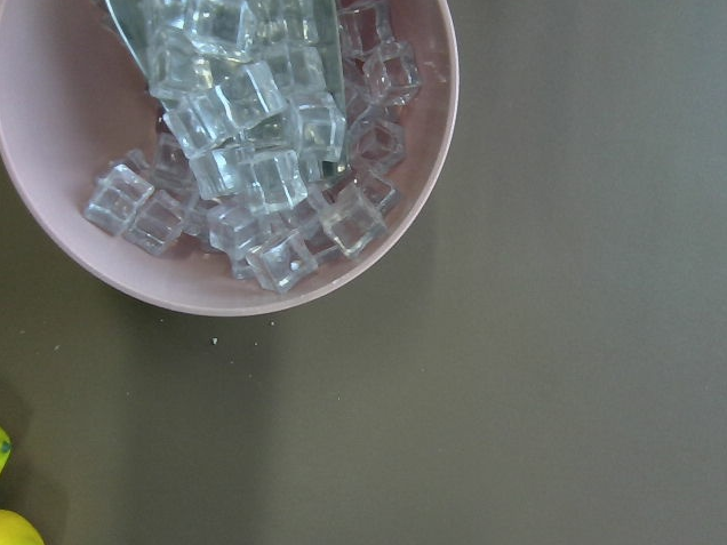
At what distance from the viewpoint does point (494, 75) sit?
31.3 cm

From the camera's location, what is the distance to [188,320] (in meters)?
0.327

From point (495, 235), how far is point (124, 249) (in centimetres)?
20.6

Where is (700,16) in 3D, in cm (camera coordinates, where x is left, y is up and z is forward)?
(-19.8, 15.1, 30.8)

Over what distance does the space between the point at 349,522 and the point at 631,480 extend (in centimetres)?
17.8

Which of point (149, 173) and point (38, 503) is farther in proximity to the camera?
point (38, 503)

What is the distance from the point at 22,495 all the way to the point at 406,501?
0.245 metres

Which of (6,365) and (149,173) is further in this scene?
(6,365)

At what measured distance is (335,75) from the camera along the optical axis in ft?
0.771

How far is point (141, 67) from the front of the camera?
0.765ft

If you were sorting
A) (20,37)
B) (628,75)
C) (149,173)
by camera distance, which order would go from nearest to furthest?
(20,37), (149,173), (628,75)

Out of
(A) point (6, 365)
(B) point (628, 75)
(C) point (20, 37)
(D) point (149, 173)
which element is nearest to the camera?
(C) point (20, 37)

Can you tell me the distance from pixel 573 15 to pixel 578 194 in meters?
0.105

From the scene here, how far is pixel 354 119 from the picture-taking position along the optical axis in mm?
268

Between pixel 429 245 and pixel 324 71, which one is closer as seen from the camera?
pixel 324 71

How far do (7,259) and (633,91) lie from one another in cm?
39.3

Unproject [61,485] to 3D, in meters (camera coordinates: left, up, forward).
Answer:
(0.192, -0.135, 0.336)

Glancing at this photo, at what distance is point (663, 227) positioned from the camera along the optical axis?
31.7cm

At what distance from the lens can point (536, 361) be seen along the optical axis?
0.324m

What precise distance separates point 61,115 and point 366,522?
28.8 cm

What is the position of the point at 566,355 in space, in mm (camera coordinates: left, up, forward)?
(-124, -51, 324)

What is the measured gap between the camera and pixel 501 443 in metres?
0.328

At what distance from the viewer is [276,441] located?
0.331 metres
